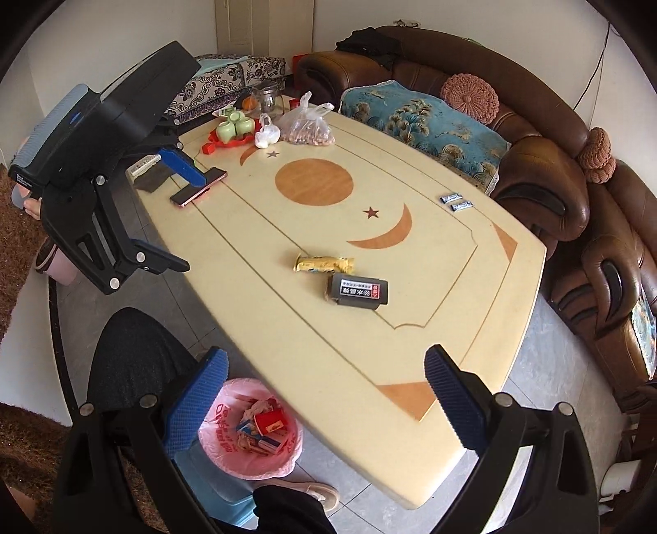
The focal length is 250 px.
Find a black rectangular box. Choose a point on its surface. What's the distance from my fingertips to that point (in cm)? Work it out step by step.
Where the fingertips would meet: at (327, 347), depth ≈ 12.9 cm
Black rectangular box: at (359, 290), depth ≈ 43.3 cm
Ahead = object depth − fingertip depth = 43.3 − 12.9 = 30.4 cm
Right of the fingertips ≈ 5.8 cm
Down from the fingertips ≈ -1.5 cm
Distance = √(ahead² + right² + down²) = √(30.4² + 5.8² + (-1.5)²) = 31.0 cm
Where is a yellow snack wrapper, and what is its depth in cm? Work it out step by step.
Pixel: (325, 264)
Opposite edges: (295, 263), (353, 266)
Size in the image = √((353 − 295)² + (266 − 263)²) = 58 px
Real size ≈ 10.7 cm
Depth = focal length × real size / size in the image = 250 × 10.7 / 58 = 46.1 cm
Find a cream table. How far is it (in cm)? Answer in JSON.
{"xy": [472, 329], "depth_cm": 42.9}
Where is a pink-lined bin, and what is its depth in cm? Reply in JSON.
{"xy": [230, 460], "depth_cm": 46.8}
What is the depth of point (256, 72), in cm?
140.7
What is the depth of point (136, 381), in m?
0.356
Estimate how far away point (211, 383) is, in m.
0.092
